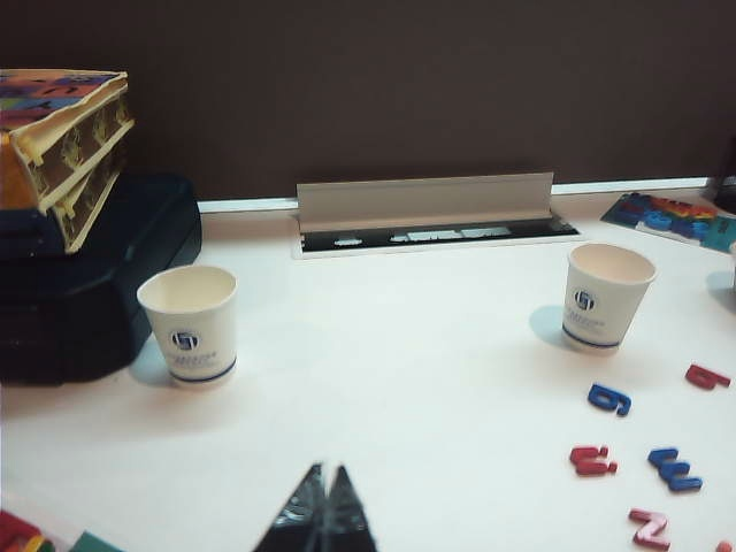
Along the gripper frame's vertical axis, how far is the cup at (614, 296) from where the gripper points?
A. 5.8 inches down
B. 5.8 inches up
A. 5.8 inches down
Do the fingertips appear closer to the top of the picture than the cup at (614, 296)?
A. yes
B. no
B. no
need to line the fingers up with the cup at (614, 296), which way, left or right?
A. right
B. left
A. right
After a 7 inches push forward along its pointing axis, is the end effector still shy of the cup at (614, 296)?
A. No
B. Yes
B. Yes
